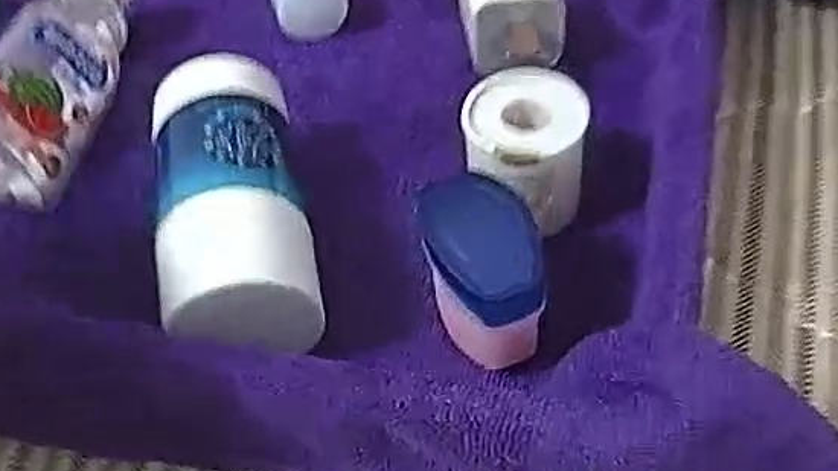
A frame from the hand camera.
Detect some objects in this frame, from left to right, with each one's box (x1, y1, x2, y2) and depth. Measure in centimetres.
white bottle: [152, 55, 326, 354]; 19.1 cm
blue and pink container: [414, 174, 547, 370]; 19.1 cm
white tape roll: [462, 67, 591, 236]; 22.0 cm

